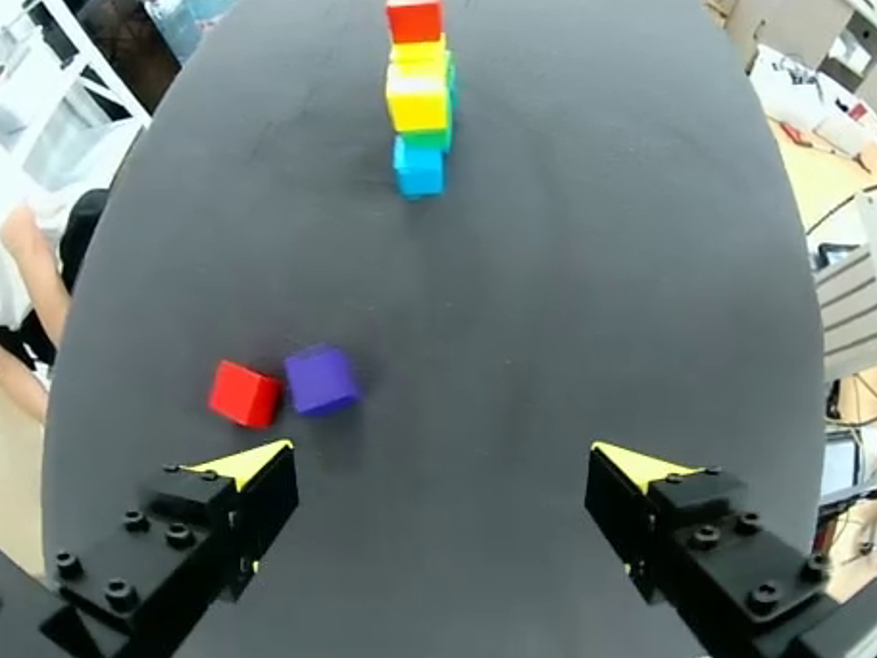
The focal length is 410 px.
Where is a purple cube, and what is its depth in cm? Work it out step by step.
Location: (320, 370)
Endpoints: (311, 349), (329, 410)
Span in the image = √((329 - 311)² + (410 - 349)²) = 64 px
True span ≈ 3.5 cm
Distance from the camera = focal length · true span / span in the image = 410 · 3.5 / 64 = 22.4 cm
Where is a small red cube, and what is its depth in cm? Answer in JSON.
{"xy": [243, 397], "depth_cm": 21.3}
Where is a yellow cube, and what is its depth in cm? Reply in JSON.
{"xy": [418, 99], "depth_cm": 20.4}
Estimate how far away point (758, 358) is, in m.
0.227
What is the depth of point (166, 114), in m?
0.338
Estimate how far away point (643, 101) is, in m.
0.307
